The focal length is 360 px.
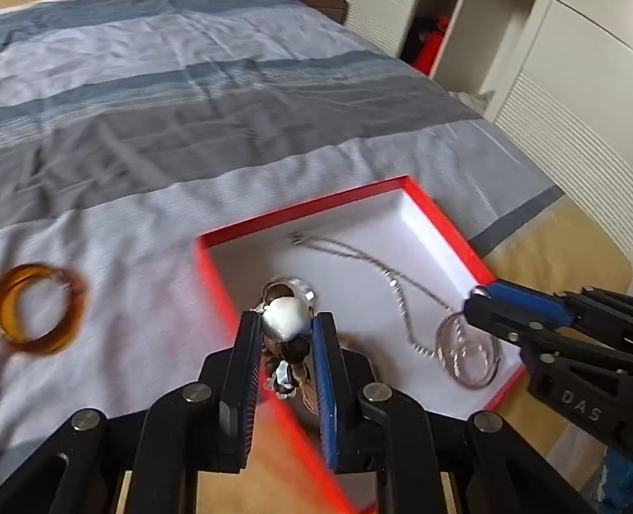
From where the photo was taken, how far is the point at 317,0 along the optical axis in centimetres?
139.4

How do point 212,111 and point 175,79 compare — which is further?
point 175,79

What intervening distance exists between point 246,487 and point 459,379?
0.178 meters

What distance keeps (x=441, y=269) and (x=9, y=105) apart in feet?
1.899

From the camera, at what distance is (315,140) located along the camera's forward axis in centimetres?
40.3

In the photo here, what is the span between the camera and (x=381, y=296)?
0.292m

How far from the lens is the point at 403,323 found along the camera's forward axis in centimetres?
28.3

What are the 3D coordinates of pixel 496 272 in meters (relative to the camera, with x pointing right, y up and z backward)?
(0.181, -0.018, -0.335)

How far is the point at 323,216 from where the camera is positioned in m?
0.302

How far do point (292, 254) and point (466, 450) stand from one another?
233 millimetres

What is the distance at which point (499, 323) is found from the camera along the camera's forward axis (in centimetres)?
17.4

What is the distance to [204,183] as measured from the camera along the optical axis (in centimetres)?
32.0

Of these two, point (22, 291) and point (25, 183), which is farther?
point (25, 183)

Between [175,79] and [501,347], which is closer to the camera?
[501,347]

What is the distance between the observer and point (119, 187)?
29.5 cm

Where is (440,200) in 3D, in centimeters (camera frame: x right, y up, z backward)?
(14.0, 6.1, -38.7)

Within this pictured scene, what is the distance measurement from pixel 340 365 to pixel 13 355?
23.3cm

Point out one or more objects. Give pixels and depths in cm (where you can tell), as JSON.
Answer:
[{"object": "bed", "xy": [102, 76], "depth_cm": 41.4}, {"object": "clear glassy ring", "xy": [468, 353]}, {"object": "beaded bracelet", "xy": [288, 320]}]
